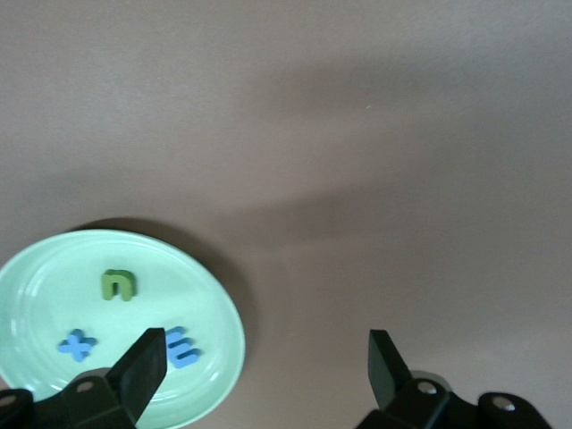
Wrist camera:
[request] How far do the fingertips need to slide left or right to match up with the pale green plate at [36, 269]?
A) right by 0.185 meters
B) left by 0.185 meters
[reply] B) left by 0.185 meters
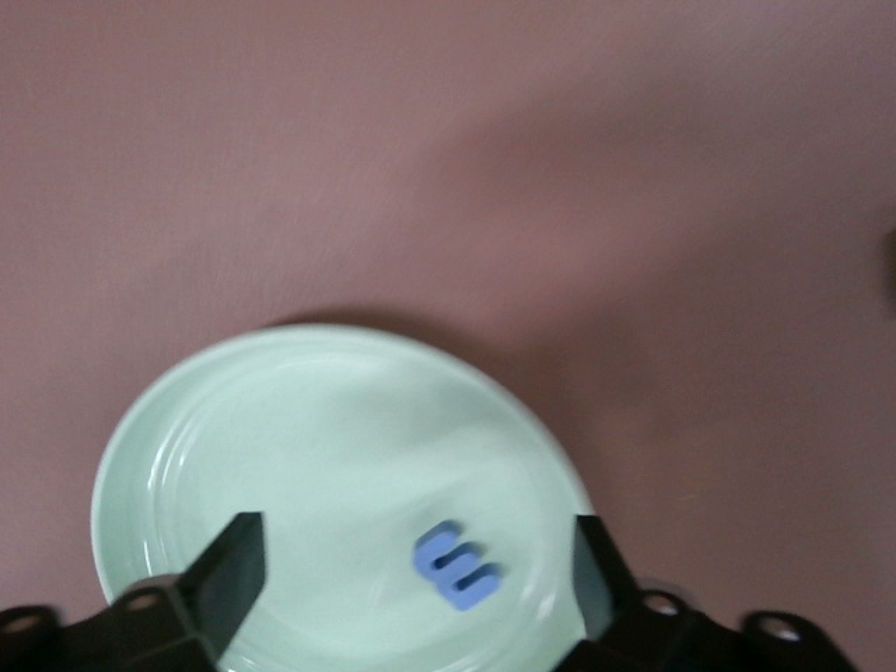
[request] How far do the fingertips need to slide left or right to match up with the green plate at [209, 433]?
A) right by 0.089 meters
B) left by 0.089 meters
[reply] B) left by 0.089 meters
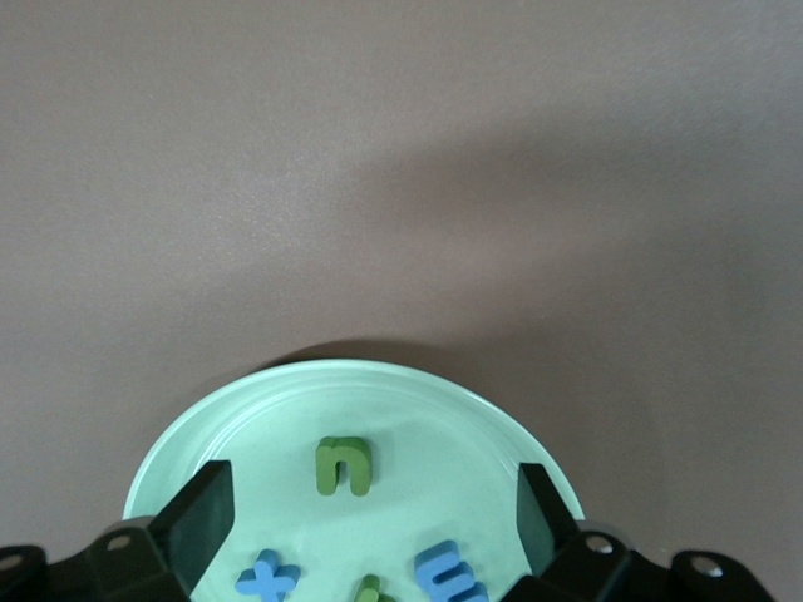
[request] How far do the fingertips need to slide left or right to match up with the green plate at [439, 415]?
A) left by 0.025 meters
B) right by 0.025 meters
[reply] B) right by 0.025 meters
